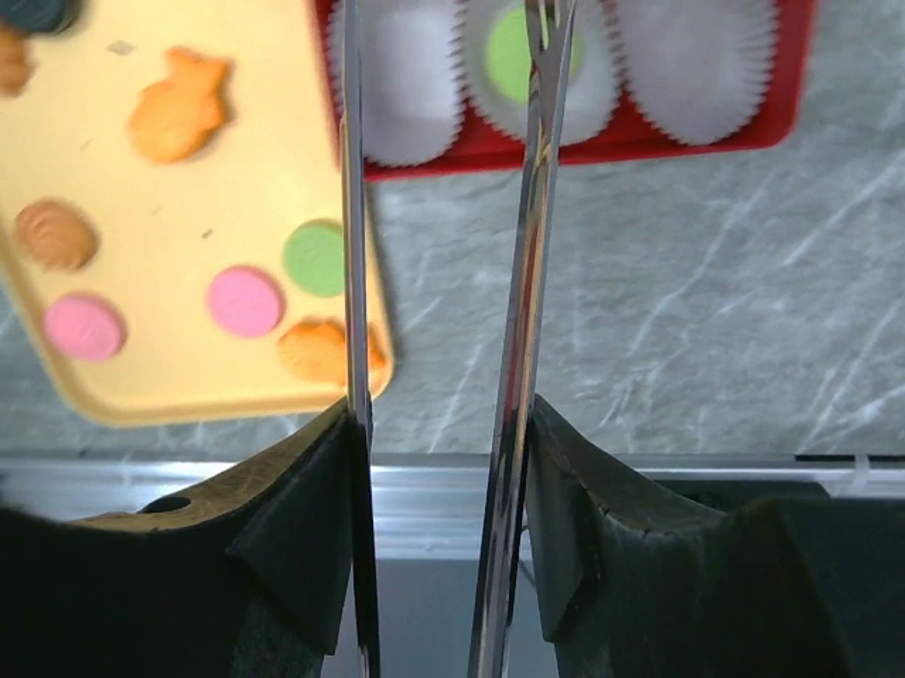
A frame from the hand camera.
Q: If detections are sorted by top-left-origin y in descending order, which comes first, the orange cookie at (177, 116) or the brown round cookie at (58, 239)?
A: the brown round cookie
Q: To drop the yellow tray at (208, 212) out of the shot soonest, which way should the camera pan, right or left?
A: right
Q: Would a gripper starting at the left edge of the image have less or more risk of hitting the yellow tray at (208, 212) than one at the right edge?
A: more
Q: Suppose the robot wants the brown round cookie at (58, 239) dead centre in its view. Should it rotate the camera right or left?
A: left
